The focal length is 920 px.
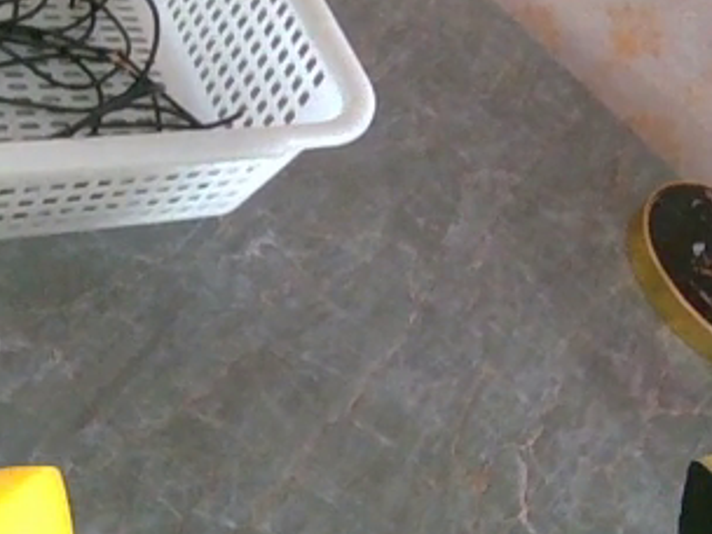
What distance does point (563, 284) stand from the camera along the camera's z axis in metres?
0.570

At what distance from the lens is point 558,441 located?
1.627 feet

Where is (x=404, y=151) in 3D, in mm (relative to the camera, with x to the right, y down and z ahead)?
(31, -75, 588)

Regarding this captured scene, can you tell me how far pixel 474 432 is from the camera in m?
0.478

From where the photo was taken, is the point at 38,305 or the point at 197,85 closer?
the point at 38,305

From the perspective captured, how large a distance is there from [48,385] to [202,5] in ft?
0.790

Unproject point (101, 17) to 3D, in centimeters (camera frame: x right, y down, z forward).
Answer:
(-15.2, -15.0, 54.0)

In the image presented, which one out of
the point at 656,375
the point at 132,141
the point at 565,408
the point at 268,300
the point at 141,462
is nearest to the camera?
the point at 132,141

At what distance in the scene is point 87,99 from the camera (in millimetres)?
498

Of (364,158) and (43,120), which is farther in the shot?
(364,158)

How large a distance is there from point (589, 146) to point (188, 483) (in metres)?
0.407

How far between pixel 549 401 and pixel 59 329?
258mm

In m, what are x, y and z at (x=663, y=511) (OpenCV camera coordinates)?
(0.161, 0.126, 0.495)

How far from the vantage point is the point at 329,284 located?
0.498 m

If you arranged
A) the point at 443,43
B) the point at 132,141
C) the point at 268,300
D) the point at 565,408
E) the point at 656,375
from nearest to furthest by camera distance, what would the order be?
the point at 132,141 → the point at 268,300 → the point at 565,408 → the point at 656,375 → the point at 443,43

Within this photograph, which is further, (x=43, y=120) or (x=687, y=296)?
(x=687, y=296)

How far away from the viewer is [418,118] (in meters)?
0.615

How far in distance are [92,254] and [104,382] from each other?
70 mm

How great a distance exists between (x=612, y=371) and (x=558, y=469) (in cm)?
8.5

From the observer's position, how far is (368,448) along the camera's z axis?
17.61 inches

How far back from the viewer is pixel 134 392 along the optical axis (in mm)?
418

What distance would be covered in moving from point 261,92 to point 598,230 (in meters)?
0.259

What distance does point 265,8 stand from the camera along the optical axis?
1.589 ft
